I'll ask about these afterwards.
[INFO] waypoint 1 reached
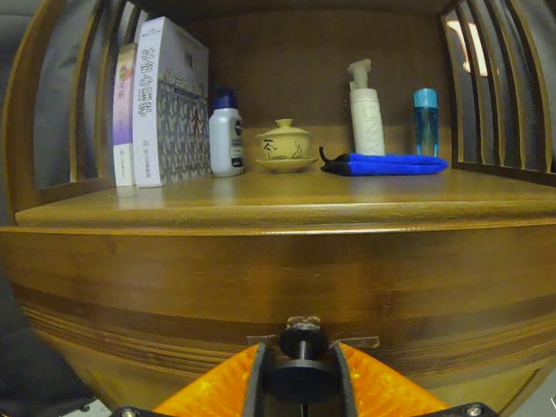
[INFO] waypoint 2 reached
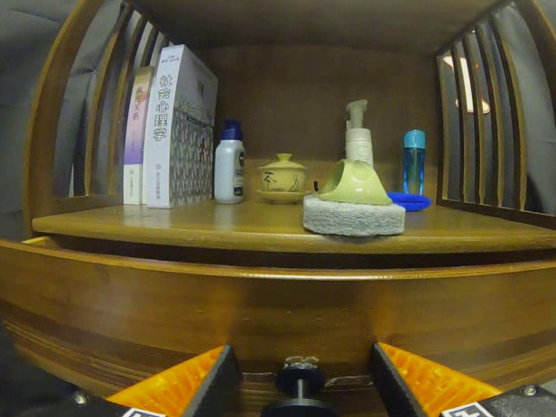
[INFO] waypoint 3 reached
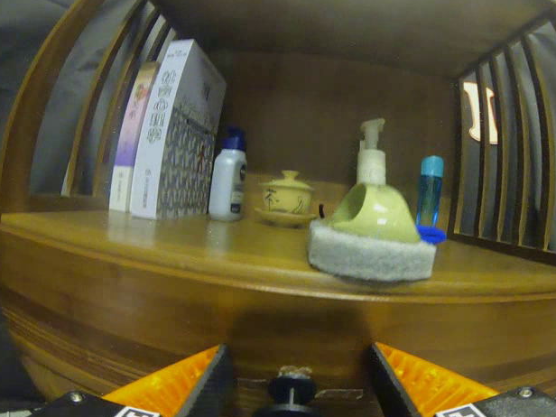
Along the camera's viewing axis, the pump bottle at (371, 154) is 16.2 in out.
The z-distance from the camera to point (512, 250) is 11.1 in.
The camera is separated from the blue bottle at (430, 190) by 15.5 in.
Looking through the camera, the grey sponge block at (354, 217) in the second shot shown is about 7.3 in away.
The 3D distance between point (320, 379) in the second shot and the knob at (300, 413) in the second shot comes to 1.4 in.
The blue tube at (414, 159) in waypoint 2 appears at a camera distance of 16.9 in.
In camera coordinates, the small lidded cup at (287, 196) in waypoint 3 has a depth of 14.6 in.
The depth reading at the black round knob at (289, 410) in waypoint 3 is 3.8 in.
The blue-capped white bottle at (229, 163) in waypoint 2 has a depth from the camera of 15.9 in.
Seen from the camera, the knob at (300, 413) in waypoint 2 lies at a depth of 3.8 in.
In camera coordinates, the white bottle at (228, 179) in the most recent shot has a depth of 14.2 in.
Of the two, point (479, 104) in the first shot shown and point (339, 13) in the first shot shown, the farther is point (339, 13) in the first shot shown.
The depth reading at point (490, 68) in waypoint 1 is 11.4 in.
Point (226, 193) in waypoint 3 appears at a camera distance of 14.2 in.
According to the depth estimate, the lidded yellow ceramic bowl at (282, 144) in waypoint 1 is 14.7 in from the camera.
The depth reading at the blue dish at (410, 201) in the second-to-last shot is 14.8 in.
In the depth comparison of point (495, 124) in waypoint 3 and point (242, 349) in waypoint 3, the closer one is point (242, 349) in waypoint 3.
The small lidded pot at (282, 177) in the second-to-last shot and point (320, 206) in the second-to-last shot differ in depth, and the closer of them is point (320, 206) in the second-to-last shot.
